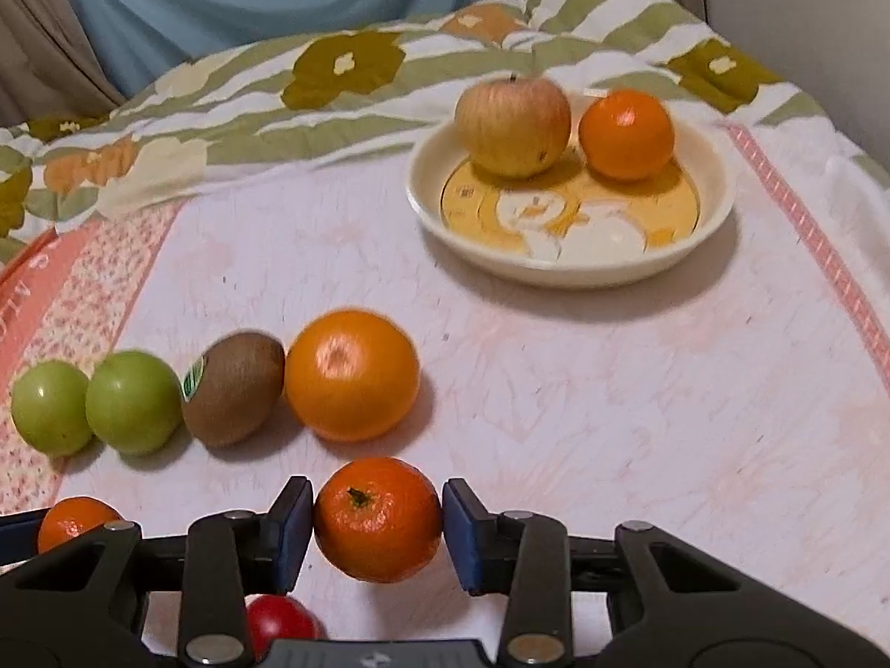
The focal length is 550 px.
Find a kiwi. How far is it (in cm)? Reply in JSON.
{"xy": [234, 391], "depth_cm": 23.3}
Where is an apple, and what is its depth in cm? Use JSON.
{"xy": [512, 124], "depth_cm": 28.7}
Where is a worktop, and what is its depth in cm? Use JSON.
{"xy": [622, 424], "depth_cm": 21.4}
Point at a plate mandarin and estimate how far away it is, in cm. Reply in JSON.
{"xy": [627, 135], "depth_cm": 27.4}
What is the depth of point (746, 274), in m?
0.24
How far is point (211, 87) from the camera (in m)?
1.10
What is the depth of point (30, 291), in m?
0.43
